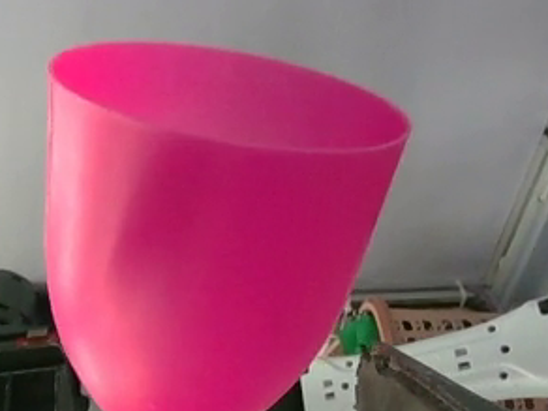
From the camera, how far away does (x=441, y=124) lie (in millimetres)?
791

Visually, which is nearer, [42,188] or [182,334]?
[182,334]

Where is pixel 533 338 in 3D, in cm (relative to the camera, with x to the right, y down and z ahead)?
(17.5, 9.2, 52.7)

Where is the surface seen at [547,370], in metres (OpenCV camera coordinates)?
(0.181, 0.112, 0.517)

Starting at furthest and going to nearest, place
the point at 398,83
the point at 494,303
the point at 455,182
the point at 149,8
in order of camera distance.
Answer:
the point at 494,303
the point at 455,182
the point at 398,83
the point at 149,8

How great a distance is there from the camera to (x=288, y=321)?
0.169m

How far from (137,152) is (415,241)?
0.766 meters

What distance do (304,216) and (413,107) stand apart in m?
0.641

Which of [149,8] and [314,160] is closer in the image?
[314,160]

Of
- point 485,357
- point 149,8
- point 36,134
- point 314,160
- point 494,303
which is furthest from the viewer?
point 494,303

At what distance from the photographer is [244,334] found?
16.5cm

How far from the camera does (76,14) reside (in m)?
0.632

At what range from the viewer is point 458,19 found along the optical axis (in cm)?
72.2

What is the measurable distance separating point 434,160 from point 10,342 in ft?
1.951

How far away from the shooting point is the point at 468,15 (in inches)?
28.45

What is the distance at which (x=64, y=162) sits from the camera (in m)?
0.164

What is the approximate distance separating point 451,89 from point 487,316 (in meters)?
0.262

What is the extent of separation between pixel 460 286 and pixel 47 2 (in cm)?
59.4

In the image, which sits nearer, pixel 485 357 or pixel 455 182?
pixel 485 357

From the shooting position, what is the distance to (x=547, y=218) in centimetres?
82.5

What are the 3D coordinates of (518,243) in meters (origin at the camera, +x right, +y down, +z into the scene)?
(0.271, 0.045, 0.877)

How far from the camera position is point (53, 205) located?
17.5 centimetres

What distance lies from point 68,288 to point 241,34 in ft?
1.762
